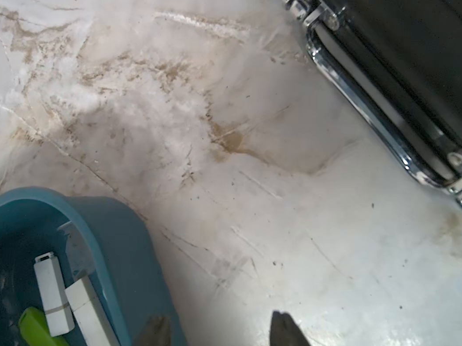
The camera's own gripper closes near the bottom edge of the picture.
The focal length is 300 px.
> you're the gripper. is the white usb flash drive at 47,267 less than 7 centimetres from your fingertips?
No
